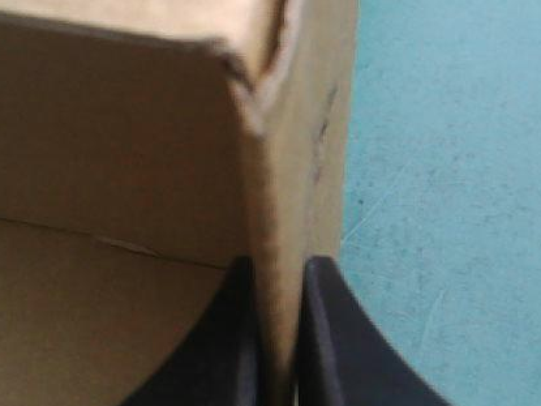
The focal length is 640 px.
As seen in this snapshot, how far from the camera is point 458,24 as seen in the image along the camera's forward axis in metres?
0.319

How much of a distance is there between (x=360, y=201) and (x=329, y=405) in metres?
0.203

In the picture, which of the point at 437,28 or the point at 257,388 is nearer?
the point at 257,388

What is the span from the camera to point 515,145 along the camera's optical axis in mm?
284

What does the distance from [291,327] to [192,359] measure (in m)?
0.019

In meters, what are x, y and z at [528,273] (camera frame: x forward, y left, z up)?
(0.257, -0.101, -0.027)

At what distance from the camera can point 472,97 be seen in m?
0.297

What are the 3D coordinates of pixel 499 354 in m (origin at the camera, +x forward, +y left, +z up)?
(0.244, -0.084, -0.055)

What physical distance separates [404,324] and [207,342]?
0.569 ft

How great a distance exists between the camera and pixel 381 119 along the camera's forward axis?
11.59 inches

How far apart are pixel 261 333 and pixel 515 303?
0.186 meters

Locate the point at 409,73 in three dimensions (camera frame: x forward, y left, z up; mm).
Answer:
(306, -67, 62)

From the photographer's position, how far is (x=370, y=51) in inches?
12.34

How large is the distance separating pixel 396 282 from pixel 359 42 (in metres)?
0.126

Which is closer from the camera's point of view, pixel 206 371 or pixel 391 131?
pixel 206 371

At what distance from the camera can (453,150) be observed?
284mm

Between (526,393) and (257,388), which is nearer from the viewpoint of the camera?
(257,388)

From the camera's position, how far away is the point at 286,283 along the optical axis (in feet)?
0.303

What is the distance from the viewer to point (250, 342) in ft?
0.297

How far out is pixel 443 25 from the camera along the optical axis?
0.319 m

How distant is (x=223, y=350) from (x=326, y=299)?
0.021 metres

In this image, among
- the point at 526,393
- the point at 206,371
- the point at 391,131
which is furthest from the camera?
the point at 391,131

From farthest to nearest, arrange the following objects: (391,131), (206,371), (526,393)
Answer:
(391,131), (526,393), (206,371)
